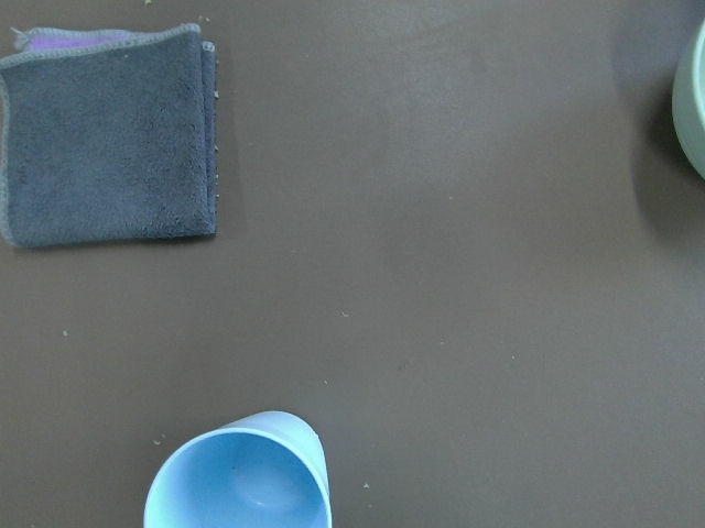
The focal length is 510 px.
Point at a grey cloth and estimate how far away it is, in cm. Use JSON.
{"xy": [108, 131], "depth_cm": 30.0}
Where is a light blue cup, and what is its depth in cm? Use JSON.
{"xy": [253, 472], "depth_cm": 28.9}
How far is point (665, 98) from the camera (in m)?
0.298
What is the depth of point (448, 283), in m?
0.295
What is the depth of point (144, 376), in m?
0.297
